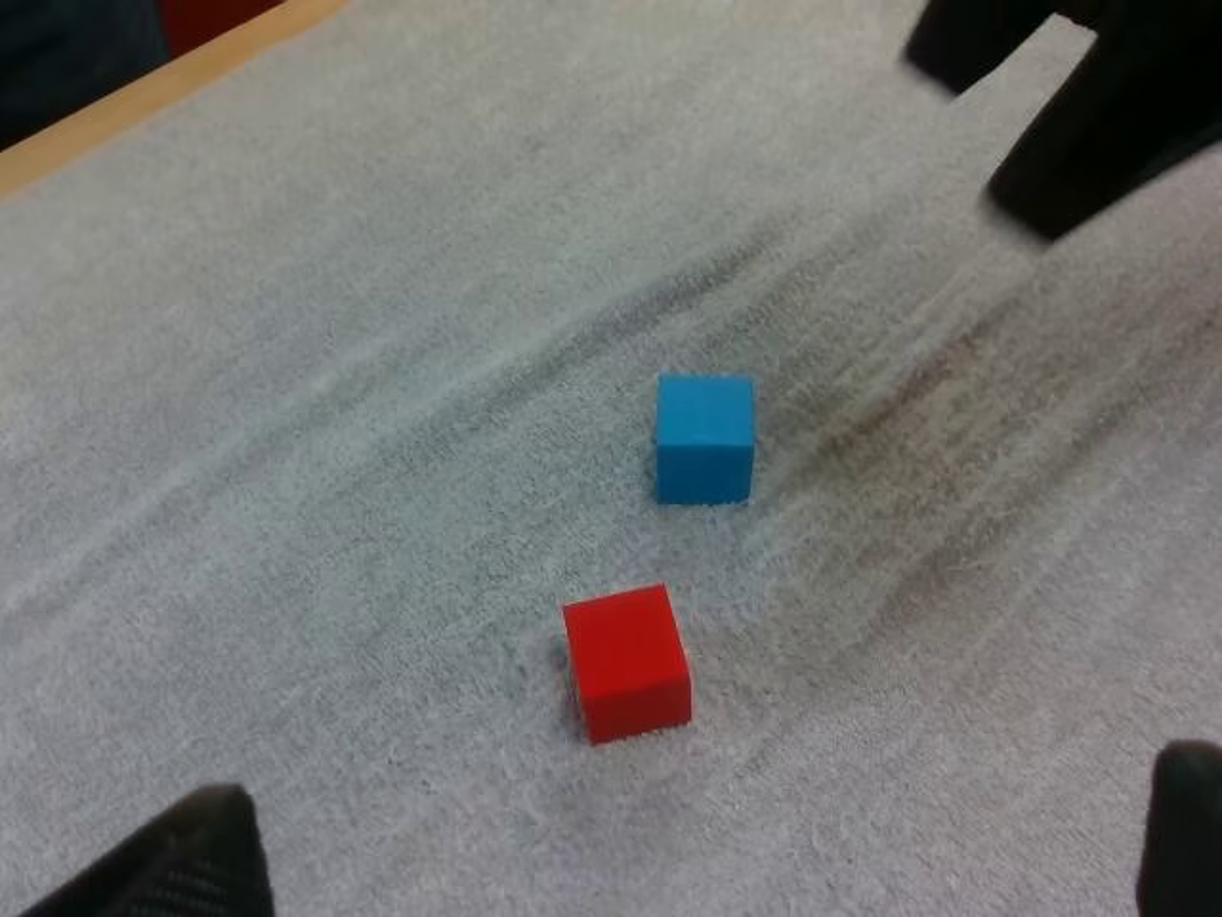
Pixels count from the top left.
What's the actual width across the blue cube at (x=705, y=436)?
38 mm.
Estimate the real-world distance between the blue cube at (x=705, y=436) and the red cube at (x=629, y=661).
100 mm.
